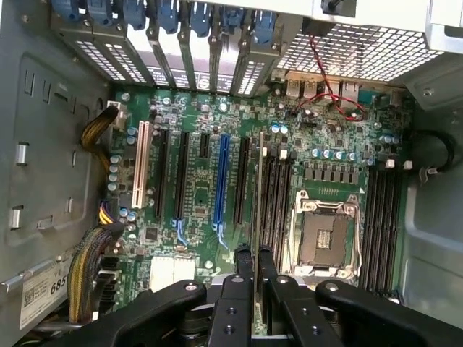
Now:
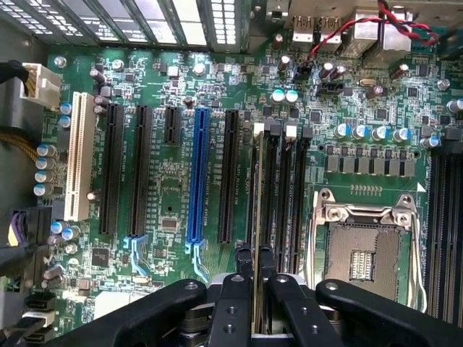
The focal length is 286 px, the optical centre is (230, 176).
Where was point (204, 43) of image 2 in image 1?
[228, 89]
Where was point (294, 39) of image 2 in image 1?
[287, 94]
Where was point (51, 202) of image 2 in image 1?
[116, 195]
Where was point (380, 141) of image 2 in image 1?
[338, 160]
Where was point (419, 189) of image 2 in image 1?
[360, 191]
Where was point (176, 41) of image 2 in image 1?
[209, 88]
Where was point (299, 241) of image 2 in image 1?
[285, 224]
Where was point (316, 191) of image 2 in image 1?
[297, 192]
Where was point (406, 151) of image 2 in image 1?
[353, 167]
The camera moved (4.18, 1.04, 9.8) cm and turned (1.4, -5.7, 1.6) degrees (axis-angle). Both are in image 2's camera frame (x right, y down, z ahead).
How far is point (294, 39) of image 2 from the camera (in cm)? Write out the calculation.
Match in image 1: (287, 94)
Lens distortion: small
Corrected for the turn = (287, 94) rotated by (-1.4, 5.7, -1.6) degrees = (314, 98)
Parallax in y = 98 - 39 = 59 px
Pixels from centre = 98 - 176 = -78 px
Depth = (focal length × move down - pixels from centre × move ahead) / parallax = (286 × 1.04 - (-78) × 9.8) / 59 = (297.44 - (-764.4)) / 59 = 1061.84 / 59 = 18.0 cm
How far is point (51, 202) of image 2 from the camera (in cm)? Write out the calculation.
Match in image 1: (116, 195)
Lens distortion: small
Corrected for the turn = (116, 195) rotated by (-1.4, 5.7, -1.6) degrees = (148, 204)
Parallax in x = 148 - 51 = 97 px
Pixels from centre = 148 - 230 = -82 px
Depth = (focal length × move right - pixels from centre × move ahead) / parallax = (286 × 4.18 - (-82) × 9.8) / 97 = (1195.48 - (-803.6)) / 97 = 1999.08 / 97 = 20.6 cm
